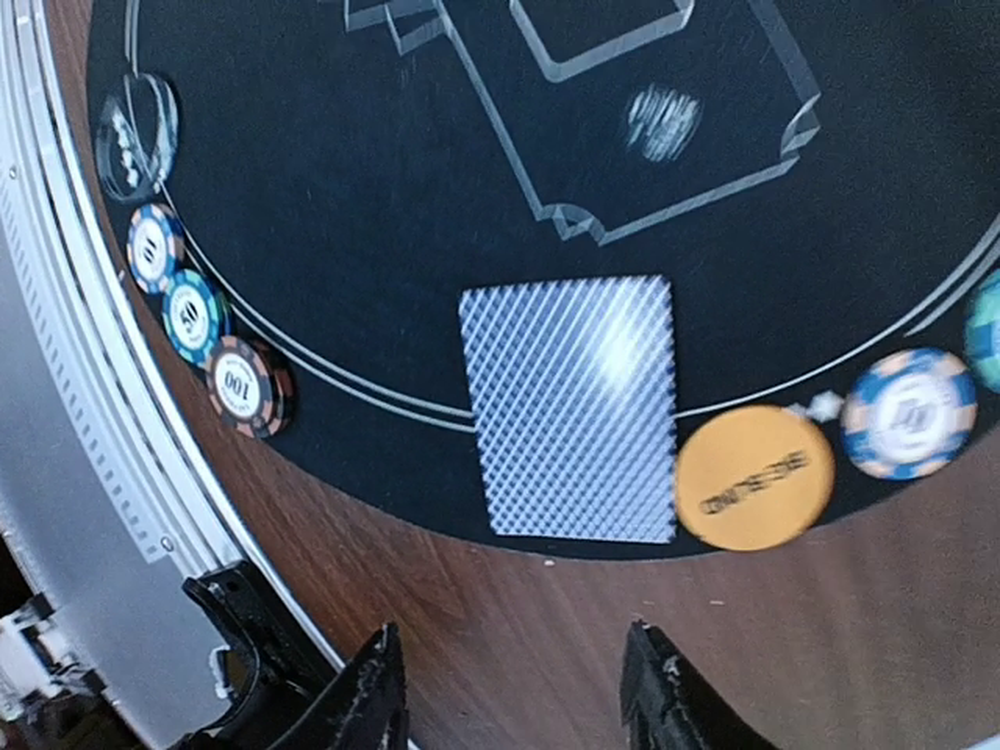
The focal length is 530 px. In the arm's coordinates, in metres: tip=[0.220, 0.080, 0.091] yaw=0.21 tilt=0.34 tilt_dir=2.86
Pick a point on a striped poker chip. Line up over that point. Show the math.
Striped poker chip: at (908, 417)
Spot straight below the gripper: (590, 481)
Error right in the picture ≈ 0.098 m
Error up in the picture ≈ 0.029 m
Picture right, in the arm's axes = (cos(yaw), sin(yaw)) = (cos(0.21), sin(0.21)) = (0.978, 0.208)
Picture up, in the arm's axes = (-sin(yaw), cos(yaw)) = (-0.208, 0.978)
Move = error right × picture right + error up × picture up = 0.098 × (0.978, 0.208) + 0.029 × (-0.208, 0.978) = (0.090, 0.049) m
Target = tip + move = (0.220, 0.080) + (0.090, 0.049) = (0.310, 0.129) m
Length of the move = √(0.090² + 0.049²) = 0.102 m
Lined up to begin with (within 0.02 m)? 0.102 ≥ 0.02, so no
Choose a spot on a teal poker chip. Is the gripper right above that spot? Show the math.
Teal poker chip: at (196, 308)
Spot straight below the gripper: (590, 481)
Error right in the picture ≈ -0.161 m
Error up in the picture ≈ 0.055 m
Picture right, in the arm's axes = (cos(yaw), sin(yaw)) = (cos(0.21), sin(0.21)) = (0.978, 0.208)
Picture up, in the arm's axes = (-sin(yaw), cos(yaw)) = (-0.208, 0.978)
Move = error right × picture right + error up × picture up = -0.161 × (0.978, 0.208) + 0.055 × (-0.208, 0.978) = (-0.169, 0.020) m
Target = tip + move = (0.220, 0.080) + (-0.169, 0.020) = (0.051, 0.100) m
Length of the move = √((-0.169)² + 0.020²) = 0.170 m
Lined up (within 0.02 m)? 0.170 ≥ 0.02, so no
